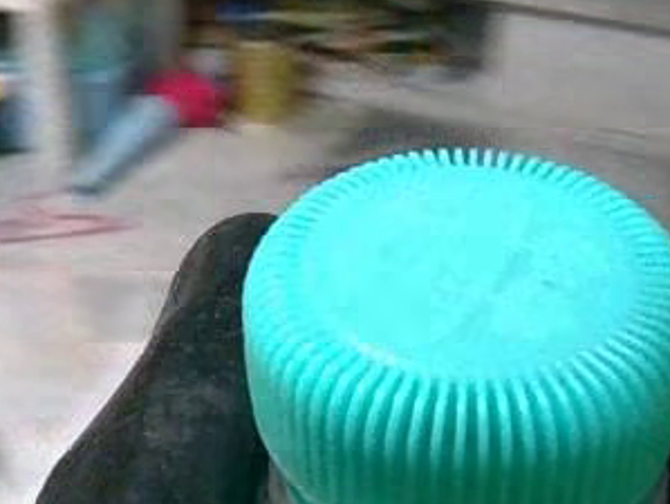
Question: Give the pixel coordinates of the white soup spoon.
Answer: The camera can't see the white soup spoon from here.

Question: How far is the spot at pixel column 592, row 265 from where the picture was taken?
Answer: The spot at pixel column 592, row 265 sits about 6.3 centimetres away.

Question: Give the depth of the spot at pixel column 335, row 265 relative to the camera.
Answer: That's 6.4 centimetres.

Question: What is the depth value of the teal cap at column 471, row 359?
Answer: 5.8 centimetres, roughly.

